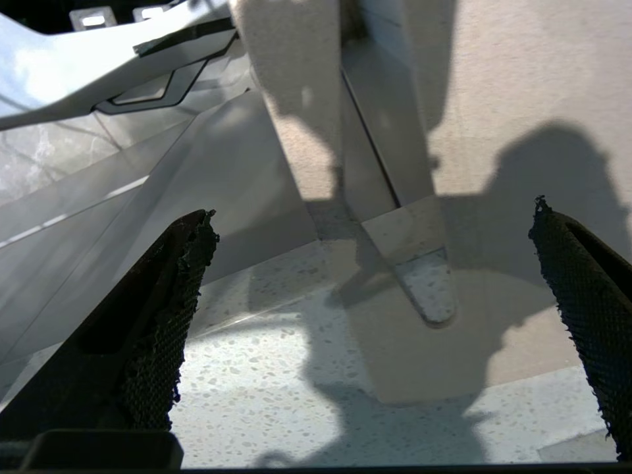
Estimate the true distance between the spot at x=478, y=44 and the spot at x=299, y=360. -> 15.3 cm.
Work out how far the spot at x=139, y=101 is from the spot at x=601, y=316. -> 74.3 cm.
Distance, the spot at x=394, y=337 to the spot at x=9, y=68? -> 73.2 cm.
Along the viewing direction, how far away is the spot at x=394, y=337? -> 19.3 cm.
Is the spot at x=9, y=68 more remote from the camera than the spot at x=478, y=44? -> Yes.
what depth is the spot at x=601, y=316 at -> 8.5 cm.
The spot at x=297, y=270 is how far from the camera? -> 20.0 cm.
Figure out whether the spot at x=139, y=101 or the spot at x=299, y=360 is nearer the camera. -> The spot at x=299, y=360.
